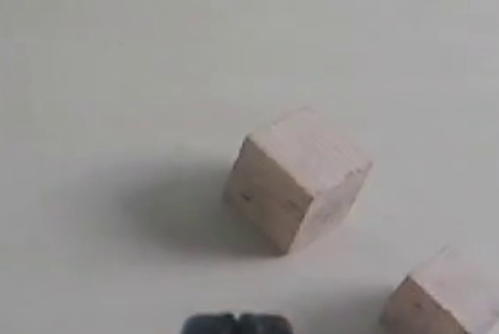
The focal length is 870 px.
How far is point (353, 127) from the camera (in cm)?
54.1
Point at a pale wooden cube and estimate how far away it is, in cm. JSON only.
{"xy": [296, 177], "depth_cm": 42.9}
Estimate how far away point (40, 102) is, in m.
0.491
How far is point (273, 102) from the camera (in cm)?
53.9
